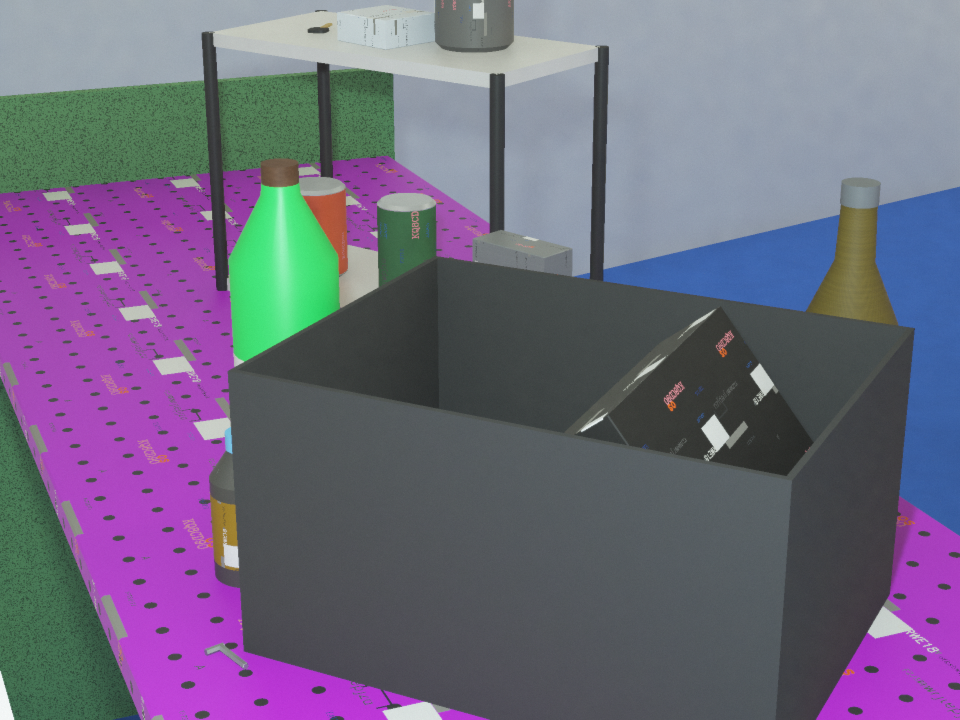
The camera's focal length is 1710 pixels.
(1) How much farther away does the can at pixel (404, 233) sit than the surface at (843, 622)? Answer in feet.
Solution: 2.3 ft.
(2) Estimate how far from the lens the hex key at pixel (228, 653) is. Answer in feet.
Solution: 4.1 ft.
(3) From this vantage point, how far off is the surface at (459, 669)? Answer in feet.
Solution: 3.8 ft.
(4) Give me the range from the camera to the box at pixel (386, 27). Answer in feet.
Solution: 6.0 ft.
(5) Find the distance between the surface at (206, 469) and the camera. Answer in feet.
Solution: 5.1 ft.
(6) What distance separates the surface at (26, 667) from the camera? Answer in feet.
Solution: 8.9 ft.
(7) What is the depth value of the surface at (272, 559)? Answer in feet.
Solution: 4.0 ft.
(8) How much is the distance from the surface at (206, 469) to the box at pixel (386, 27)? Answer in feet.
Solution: 1.8 ft.
